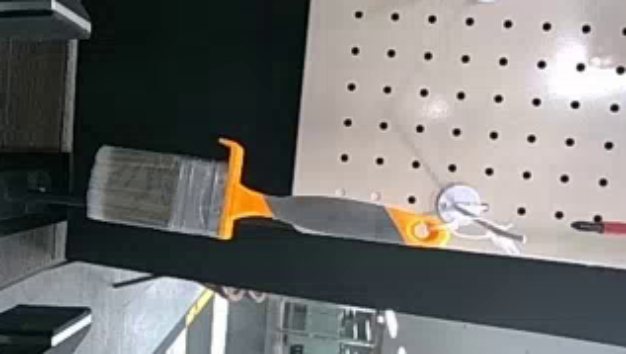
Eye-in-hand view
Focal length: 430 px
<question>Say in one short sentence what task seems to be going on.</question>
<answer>A robot seems to be handling a brush hung by a pegboard.</answer>
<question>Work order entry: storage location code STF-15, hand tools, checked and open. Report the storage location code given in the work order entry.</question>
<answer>STF-15</answer>
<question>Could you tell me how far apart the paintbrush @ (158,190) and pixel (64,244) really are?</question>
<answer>11.4in</answer>
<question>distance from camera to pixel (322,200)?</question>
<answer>11.6in</answer>
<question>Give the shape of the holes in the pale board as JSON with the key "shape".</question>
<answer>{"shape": "round"}</answer>
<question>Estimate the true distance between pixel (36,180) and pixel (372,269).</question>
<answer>14.3in</answer>
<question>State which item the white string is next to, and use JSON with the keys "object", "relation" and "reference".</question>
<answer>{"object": "white string", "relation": "next to", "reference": "metal hook on the pegboard"}</answer>
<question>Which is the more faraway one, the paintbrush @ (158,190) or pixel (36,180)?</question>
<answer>pixel (36,180)</answer>
